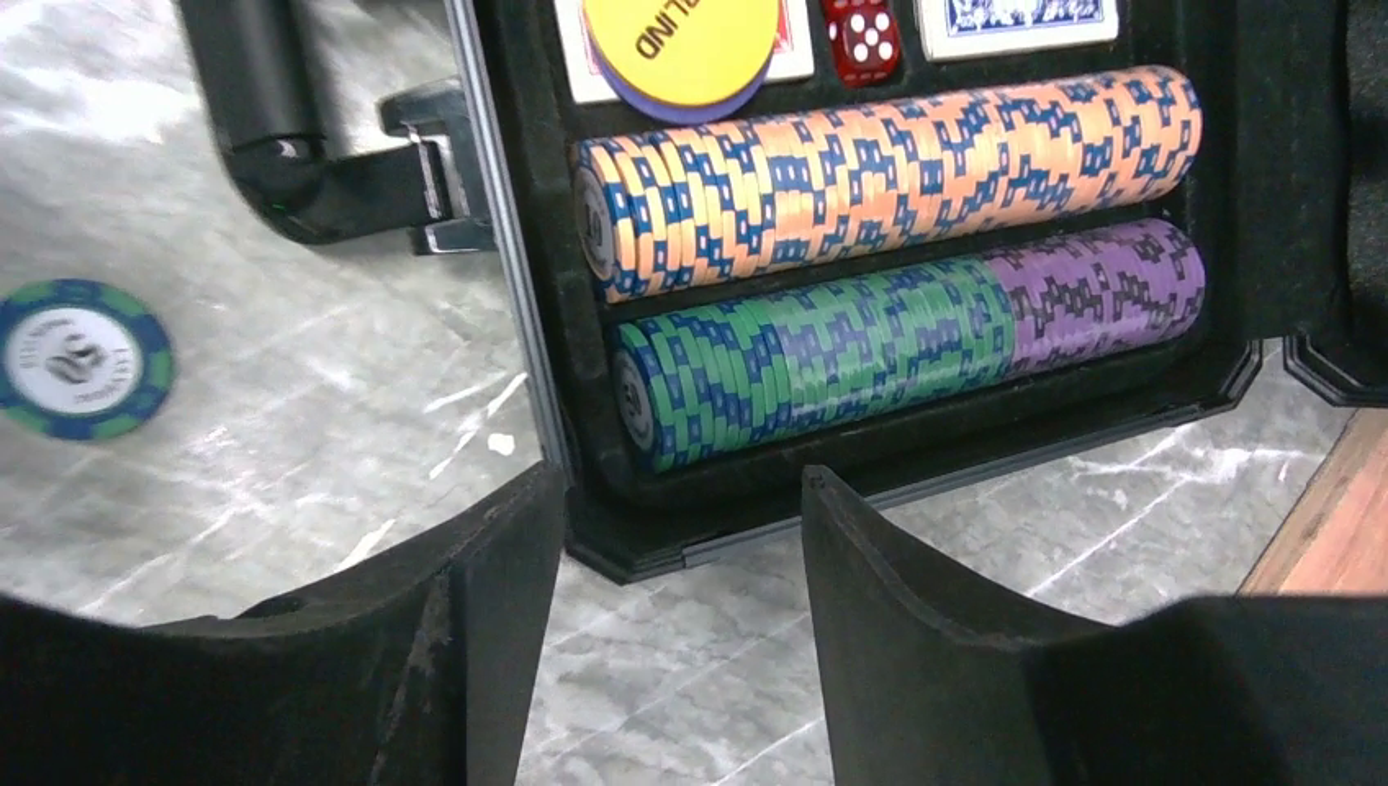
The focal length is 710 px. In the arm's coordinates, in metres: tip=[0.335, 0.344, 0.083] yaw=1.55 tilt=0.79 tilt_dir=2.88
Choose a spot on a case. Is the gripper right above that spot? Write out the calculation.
Case: at (1274, 205)
Where the gripper would land: (658, 455)
Error right in the image ≈ 0.178 m
Error up in the image ≈ 0.067 m
Image right, in the arm's axes = (cos(yaw), sin(yaw)) = (cos(1.55), sin(1.55)) = (0.021, 1.000)
Image up, in the arm's axes = (-sin(yaw), cos(yaw)) = (-1.000, 0.021)
Move = error right × image right + error up × image up = 0.178 × (0.021, 1.000) + 0.067 × (-1.000, 0.021) = (-0.063, 0.179) m
Goal = tip + move = (0.335, 0.344) + (-0.063, 0.179) = (0.272, 0.523) m
Length of the move = √((-0.063)² + 0.179²) = 0.190 m
Lined up (within 0.02 m)? 0.190 ≥ 0.02, so no
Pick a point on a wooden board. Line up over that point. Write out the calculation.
Wooden board: at (1323, 557)
Where the gripper would land: (658, 455)
Error right in the image ≈ 0.284 m
Error up in the image ≈ -0.063 m
Image right, in the arm's axes = (cos(yaw), sin(yaw)) = (cos(1.55), sin(1.55)) = (0.021, 1.000)
Image up, in the arm's axes = (-sin(yaw), cos(yaw)) = (-1.000, 0.021)
Move = error right × image right + error up × image up = 0.284 × (0.021, 1.000) + (-0.063) × (-1.000, 0.021) = (0.069, 0.283) m
Goal = tip + move = (0.335, 0.344) + (0.069, 0.283) = (0.404, 0.627) m
Length of the move = √(0.069² + 0.283²) = 0.291 m
Lined up before the move (within 0.02 m)? 0.291 ≥ 0.02, so no
